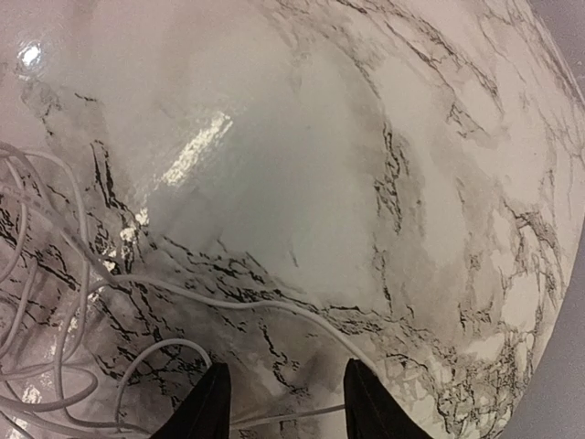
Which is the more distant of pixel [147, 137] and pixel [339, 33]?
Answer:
pixel [339, 33]
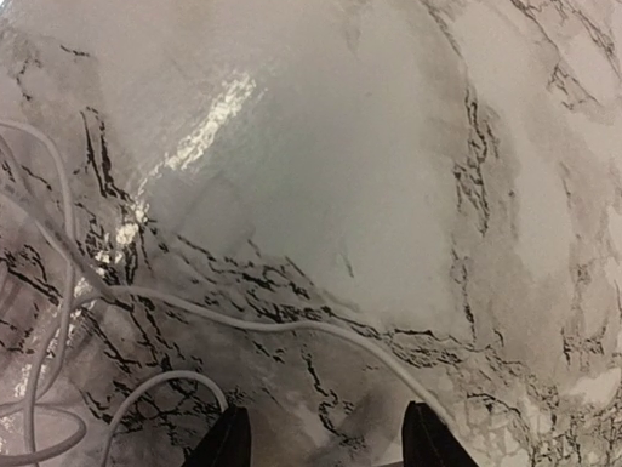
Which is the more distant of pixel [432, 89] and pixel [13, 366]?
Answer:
pixel [432, 89]
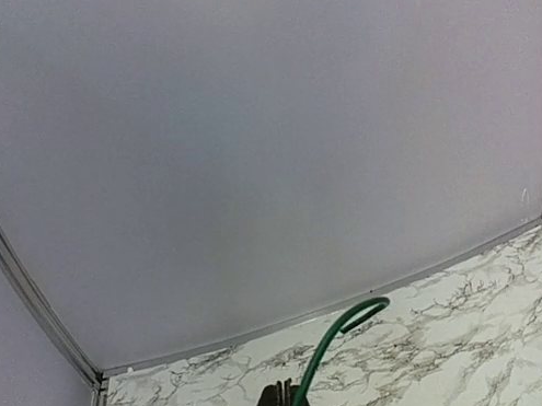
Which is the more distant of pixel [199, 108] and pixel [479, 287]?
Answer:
pixel [479, 287]
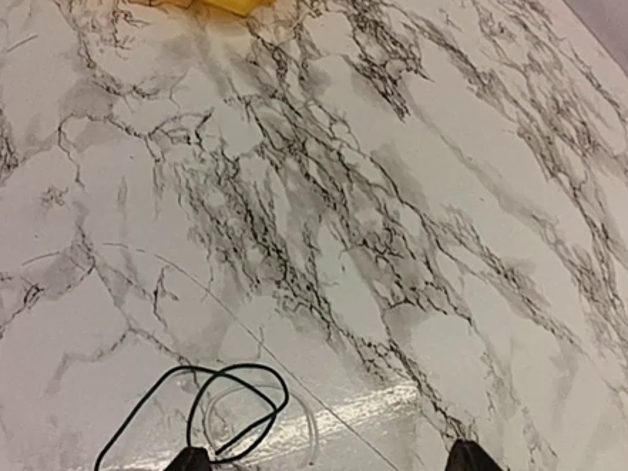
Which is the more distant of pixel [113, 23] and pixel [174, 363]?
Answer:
pixel [113, 23]
